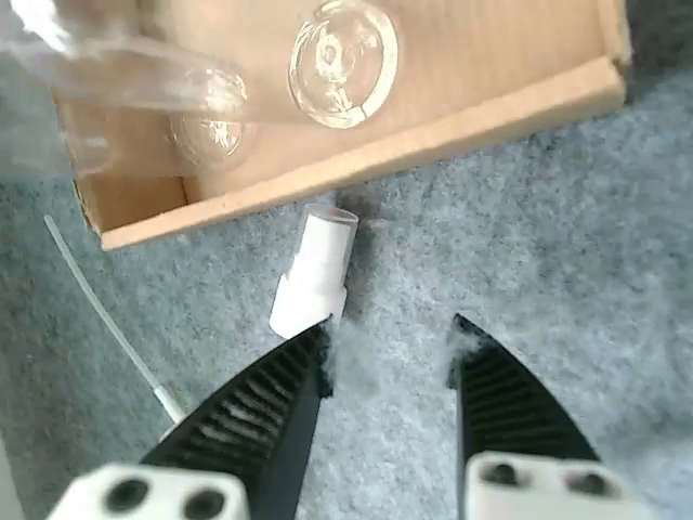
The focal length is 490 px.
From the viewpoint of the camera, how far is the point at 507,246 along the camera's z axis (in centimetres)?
14.4

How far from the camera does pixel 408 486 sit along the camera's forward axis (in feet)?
0.572

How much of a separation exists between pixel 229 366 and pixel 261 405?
0.369 feet

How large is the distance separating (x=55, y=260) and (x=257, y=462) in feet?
0.716

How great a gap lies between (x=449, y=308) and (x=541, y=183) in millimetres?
46

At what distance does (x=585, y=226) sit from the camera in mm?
133

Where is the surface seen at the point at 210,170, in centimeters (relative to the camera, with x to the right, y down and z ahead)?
(-5.3, -3.5, 19.2)

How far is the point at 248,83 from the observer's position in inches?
6.95

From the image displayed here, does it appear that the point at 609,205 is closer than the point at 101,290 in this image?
Yes

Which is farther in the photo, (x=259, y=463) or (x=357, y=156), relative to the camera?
(x=357, y=156)

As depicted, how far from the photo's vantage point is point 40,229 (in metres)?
0.255

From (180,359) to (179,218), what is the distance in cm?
9.6

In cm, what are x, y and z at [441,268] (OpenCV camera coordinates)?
(3.0, 0.2, 15.5)

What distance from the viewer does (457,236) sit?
151 millimetres

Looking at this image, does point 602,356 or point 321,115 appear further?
point 321,115

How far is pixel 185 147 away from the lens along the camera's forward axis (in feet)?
0.633

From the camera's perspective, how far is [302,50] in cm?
16.4

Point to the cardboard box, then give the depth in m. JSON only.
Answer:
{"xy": [433, 134], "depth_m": 0.108}
